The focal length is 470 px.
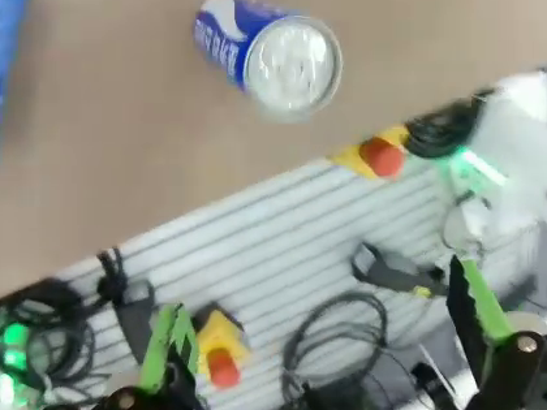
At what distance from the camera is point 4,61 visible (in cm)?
25.0

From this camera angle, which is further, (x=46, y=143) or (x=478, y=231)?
(x=478, y=231)

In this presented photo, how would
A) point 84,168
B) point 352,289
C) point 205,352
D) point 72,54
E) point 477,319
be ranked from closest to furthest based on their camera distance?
point 477,319 < point 72,54 < point 84,168 < point 205,352 < point 352,289

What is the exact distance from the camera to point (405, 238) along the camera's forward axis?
695mm

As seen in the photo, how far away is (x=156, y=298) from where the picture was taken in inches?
23.53

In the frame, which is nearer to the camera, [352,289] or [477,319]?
[477,319]

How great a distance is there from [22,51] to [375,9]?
27.7 cm

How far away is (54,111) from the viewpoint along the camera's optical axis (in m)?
0.314

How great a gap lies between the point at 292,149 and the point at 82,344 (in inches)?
15.23

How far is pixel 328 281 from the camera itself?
68.5 centimetres

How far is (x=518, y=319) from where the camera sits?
108 mm

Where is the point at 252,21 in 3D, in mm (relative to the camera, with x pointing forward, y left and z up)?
(226, 11, 93)

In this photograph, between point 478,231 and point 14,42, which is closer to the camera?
point 14,42

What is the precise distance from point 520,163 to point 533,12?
0.206 metres

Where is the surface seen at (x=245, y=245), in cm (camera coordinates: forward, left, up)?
(60.3, 3.6, -5.2)

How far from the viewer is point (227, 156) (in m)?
0.381

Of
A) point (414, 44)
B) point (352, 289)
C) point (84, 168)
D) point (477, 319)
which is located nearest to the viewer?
point (477, 319)

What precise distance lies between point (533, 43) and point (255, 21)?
0.368 m

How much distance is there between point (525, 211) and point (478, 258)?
221 mm

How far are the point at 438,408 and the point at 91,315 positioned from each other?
24.00 inches

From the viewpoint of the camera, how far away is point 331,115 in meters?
0.394

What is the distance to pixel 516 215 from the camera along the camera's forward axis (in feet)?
1.964

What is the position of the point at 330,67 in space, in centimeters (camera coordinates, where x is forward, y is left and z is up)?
(23.1, -2.9, 7.0)
